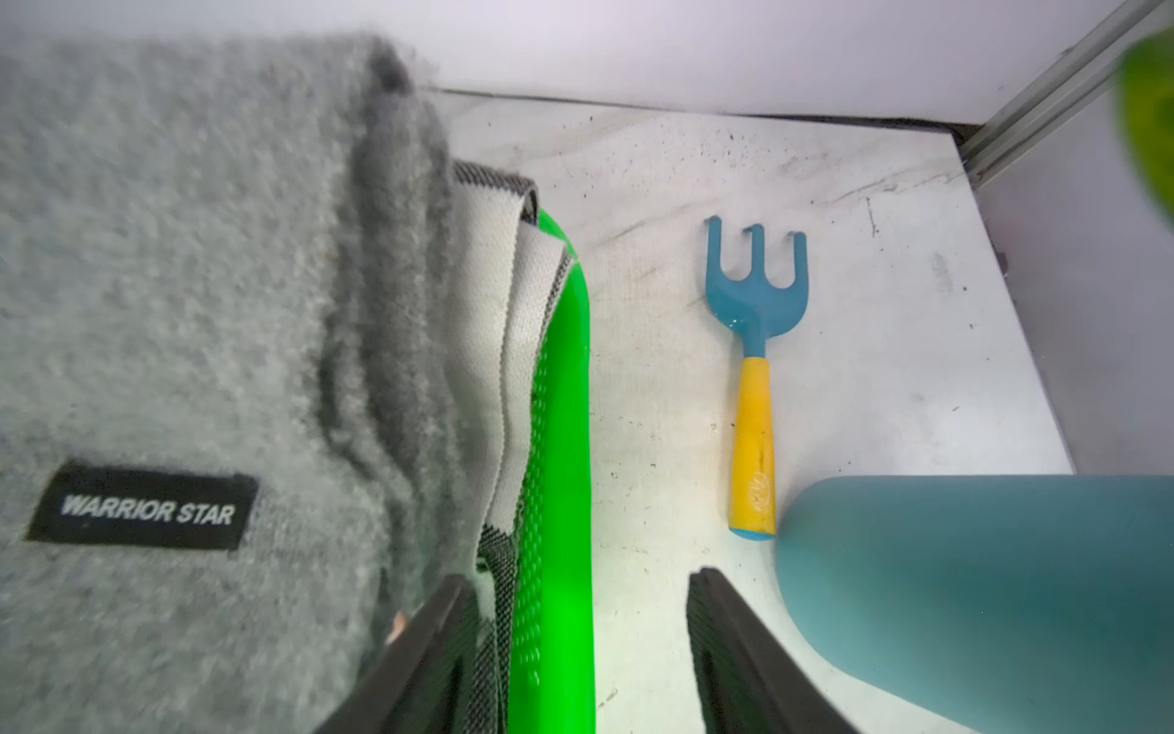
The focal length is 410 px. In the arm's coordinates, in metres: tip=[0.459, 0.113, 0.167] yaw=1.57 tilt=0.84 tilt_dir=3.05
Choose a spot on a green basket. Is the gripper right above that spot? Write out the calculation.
Green basket: pixel (552, 656)
Where the gripper would land: (567, 576)
Offset right in the image: about -0.005 m
Offset up in the image: about -0.023 m
Image right, in the arm's axes = (cos(yaw), sin(yaw)) = (cos(1.57), sin(1.57)) = (0.001, 1.000)
Image up, in the arm's axes = (-sin(yaw), cos(yaw)) = (-1.000, 0.001)
Move = offset right * image right + offset up * image up = -0.005 * (0.001, 1.000) + (-0.023) * (-1.000, 0.001) = (0.023, -0.005) m
New position = tip + move = (0.459, 0.113) + (0.023, -0.005) = (0.482, 0.108) m
Distance to move = sqrt(0.023^2 + (-0.005)^2) = 0.024 m
Lined up (within 0.02 m)? 0.024 >= 0.02, so no
